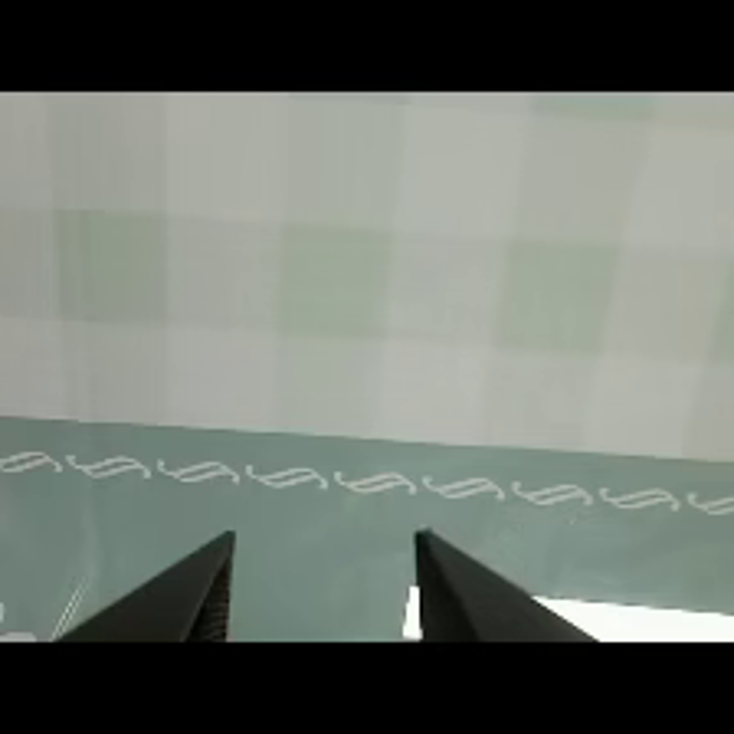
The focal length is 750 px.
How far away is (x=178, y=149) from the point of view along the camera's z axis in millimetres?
260

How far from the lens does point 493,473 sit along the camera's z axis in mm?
311

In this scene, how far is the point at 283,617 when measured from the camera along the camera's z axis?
13.32 inches

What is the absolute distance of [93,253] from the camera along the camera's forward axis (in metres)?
0.275

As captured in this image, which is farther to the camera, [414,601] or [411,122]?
[414,601]

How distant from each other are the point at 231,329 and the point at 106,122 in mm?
83

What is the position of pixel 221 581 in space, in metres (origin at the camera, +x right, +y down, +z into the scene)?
(-0.023, 0.040, 0.175)

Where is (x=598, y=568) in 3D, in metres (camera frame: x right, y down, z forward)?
(0.122, 0.070, 0.328)

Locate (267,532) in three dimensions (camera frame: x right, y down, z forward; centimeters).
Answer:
(-2.2, 5.3, 32.2)

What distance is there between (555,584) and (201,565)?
8.41 inches

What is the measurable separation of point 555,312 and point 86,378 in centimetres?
18.2

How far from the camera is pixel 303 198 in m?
0.267

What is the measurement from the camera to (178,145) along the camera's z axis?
0.853 feet

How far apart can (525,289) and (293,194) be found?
0.093 m

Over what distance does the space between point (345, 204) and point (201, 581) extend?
158 mm

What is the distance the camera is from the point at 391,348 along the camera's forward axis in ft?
0.950

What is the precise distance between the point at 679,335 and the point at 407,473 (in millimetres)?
117

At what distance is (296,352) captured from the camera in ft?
0.952

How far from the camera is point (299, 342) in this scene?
0.289m
